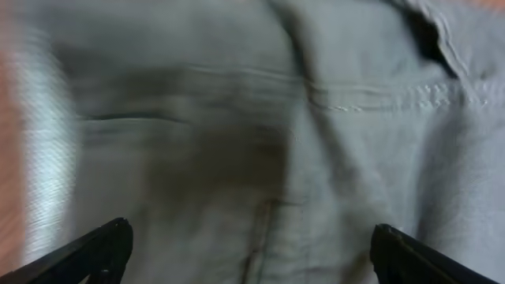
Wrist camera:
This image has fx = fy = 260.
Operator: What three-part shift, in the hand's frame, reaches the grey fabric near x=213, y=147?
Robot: Left: 0.8 in, up: 0.5 in and forward: 1.8 in.
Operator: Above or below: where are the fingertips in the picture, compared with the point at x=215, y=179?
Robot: Below.
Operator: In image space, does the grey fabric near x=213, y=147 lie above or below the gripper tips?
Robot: Above.
